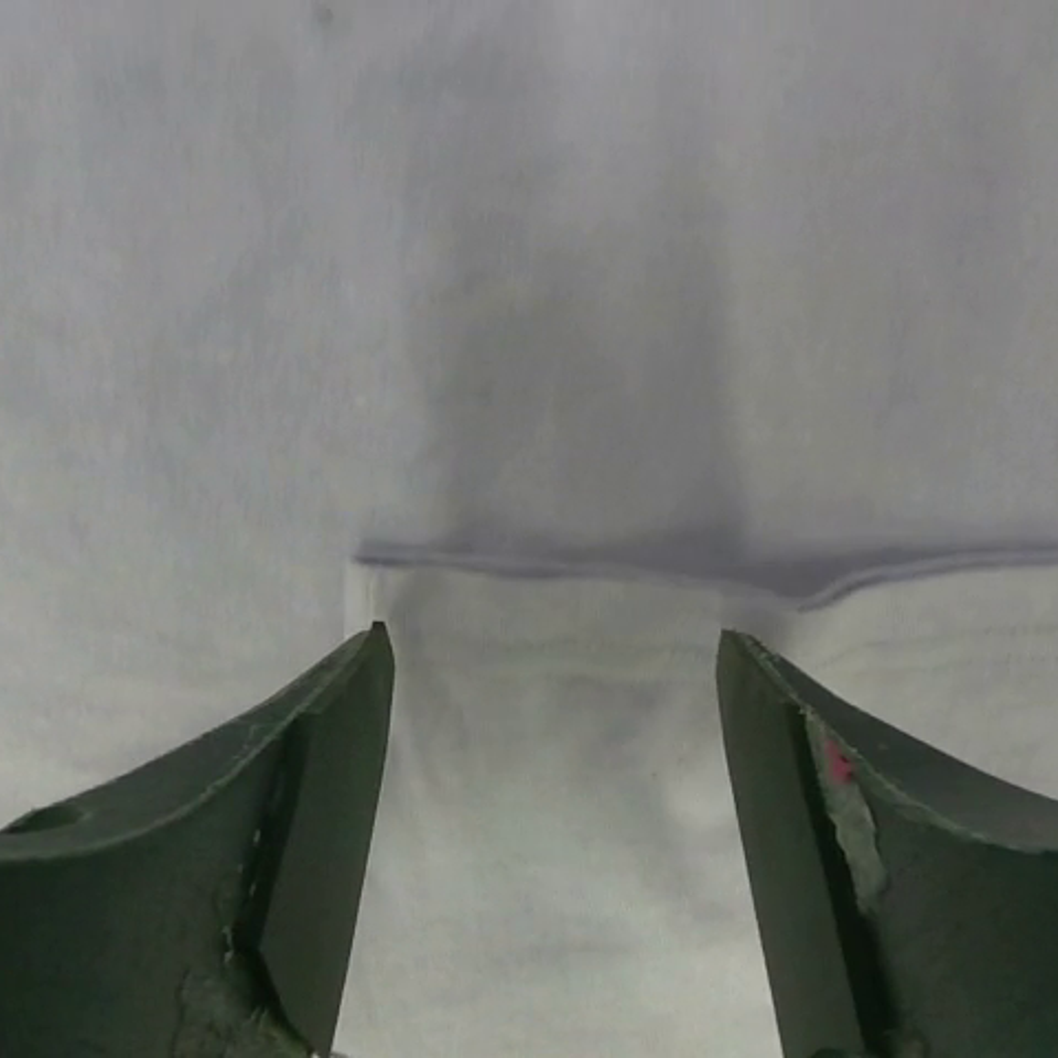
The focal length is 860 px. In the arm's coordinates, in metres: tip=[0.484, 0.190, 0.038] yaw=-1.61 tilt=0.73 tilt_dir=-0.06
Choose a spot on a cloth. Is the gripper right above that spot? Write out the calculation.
Cloth: at (556, 898)
Where the gripper would land: (551, 623)
Error right in the image ≈ 0.001 m
Error up in the image ≈ -0.060 m
Image right, in the arm's axes = (cos(yaw), sin(yaw)) = (cos(-1.61), sin(-1.61)) = (-0.039, -0.999)
Image up, in the arm's axes = (-sin(yaw), cos(yaw)) = (0.999, -0.039)
Move = error right · image right + error up · image up = 0.001 · (-0.039, -0.999) + (-0.060) · (0.999, -0.039) = (-0.060, 0.001) m
New position = tip + move = (0.484, 0.190) + (-0.060, 0.001) = (0.424, 0.191) m
Length of the move = √((-0.060)² + 0.001²) = 0.060 m
Lined up (within 0.02 m)? 0.060 ≥ 0.02, so no
